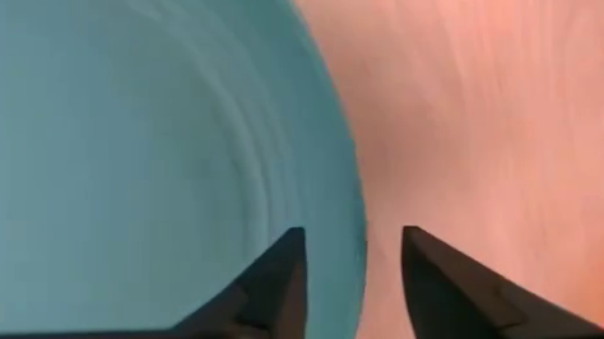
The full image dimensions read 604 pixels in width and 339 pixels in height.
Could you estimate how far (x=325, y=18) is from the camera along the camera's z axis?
0.459 feet

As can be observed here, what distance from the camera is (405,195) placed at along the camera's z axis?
0.15 meters

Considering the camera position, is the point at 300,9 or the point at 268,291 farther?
the point at 300,9

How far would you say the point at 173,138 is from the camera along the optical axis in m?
0.15

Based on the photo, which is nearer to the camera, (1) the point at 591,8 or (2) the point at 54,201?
(1) the point at 591,8

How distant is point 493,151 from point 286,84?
0.250ft

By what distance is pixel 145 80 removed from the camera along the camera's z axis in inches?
5.87

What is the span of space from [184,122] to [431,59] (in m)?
0.09

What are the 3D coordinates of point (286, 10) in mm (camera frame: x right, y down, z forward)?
(-5, -52, 139)

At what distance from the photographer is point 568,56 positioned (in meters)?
0.14

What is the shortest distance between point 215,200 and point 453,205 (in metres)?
0.09

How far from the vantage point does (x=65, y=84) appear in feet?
0.50

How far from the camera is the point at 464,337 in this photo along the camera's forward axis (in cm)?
6.9

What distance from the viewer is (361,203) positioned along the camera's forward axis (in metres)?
0.15

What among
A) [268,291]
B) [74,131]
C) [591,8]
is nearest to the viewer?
[268,291]

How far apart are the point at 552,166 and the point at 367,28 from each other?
8.1cm

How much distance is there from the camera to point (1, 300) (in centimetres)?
17.2

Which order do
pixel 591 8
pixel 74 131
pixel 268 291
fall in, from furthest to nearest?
pixel 74 131 > pixel 591 8 > pixel 268 291

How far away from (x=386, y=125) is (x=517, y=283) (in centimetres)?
7.9

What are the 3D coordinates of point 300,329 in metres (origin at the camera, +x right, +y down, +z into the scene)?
(0.000, 0.034, 0.086)

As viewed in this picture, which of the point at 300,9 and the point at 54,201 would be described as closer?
the point at 300,9

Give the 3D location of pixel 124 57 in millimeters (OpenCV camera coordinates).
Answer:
(-62, -39, 148)

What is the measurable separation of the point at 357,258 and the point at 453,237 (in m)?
0.04
